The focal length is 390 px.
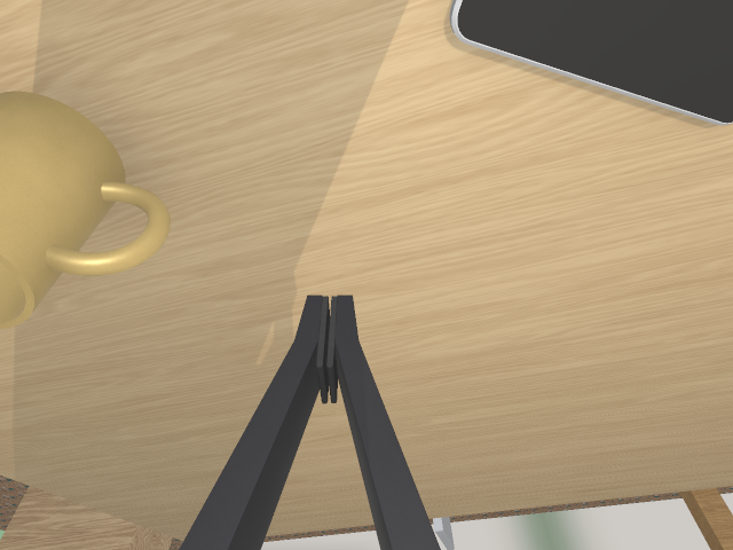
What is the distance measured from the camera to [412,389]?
1.270 ft

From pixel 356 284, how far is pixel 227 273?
0.295 ft

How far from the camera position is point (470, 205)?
235 millimetres

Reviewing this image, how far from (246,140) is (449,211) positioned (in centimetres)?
12.2

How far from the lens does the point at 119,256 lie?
16.4cm

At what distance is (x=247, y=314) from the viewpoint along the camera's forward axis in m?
0.30

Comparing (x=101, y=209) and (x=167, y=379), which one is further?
(x=167, y=379)

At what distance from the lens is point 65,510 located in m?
1.34

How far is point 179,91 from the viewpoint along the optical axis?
7.26 inches

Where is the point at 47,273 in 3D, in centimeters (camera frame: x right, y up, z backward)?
(-13.0, 0.1, -15.9)

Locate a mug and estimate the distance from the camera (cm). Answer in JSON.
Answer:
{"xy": [60, 202], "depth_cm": 16.5}

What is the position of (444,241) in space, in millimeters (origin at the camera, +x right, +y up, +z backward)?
(51, 22, -254)

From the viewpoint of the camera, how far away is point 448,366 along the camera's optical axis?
36.0cm

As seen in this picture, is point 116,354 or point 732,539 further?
point 732,539

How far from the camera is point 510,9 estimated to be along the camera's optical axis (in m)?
0.16

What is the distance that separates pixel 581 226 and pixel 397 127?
137 mm

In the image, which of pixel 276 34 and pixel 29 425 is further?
pixel 29 425

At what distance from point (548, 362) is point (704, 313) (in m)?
0.12
